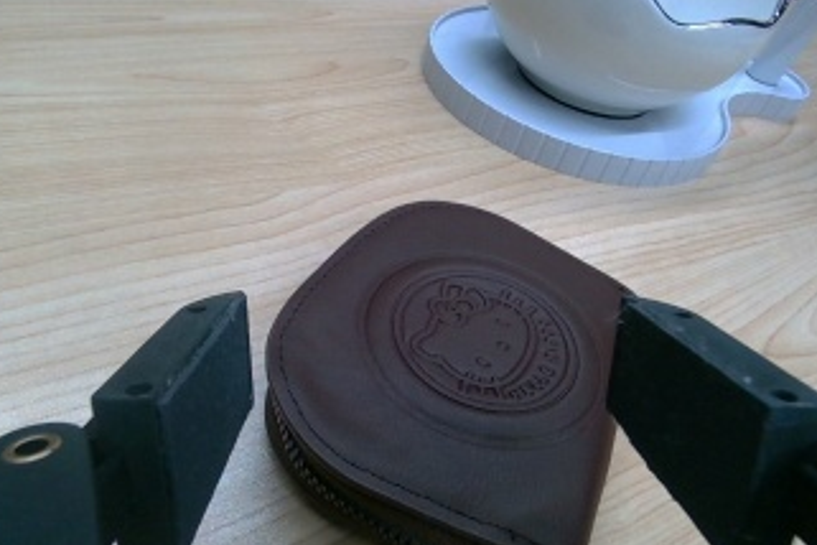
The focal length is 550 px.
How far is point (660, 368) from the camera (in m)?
0.088
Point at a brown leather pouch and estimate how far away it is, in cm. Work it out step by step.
Pixel: (441, 429)
Edge pixels: (268, 343), (612, 434)
Span in the image = √((612 − 268)² + (434 − 343)²) = 356 px
True span ≈ 8.5 cm
Distance = focal length × true span ÷ span in the image = 550 × 8.5 ÷ 356 = 13.1 cm
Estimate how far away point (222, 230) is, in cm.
19.1
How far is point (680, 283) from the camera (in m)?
0.217
